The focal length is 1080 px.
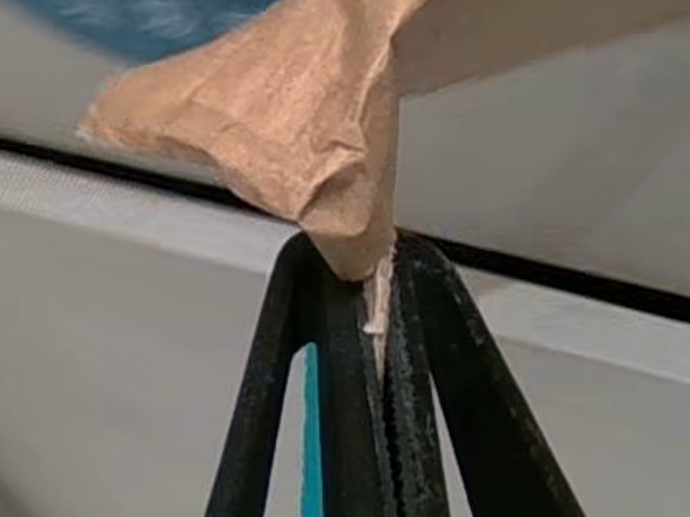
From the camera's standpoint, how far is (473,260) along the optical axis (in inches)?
10.22

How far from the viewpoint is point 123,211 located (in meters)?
0.279

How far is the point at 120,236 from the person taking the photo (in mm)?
280

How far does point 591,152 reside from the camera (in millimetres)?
212

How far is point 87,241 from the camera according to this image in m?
0.286

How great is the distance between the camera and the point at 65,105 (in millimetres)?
255

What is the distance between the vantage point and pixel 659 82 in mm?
189

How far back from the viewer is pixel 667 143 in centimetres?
20.3
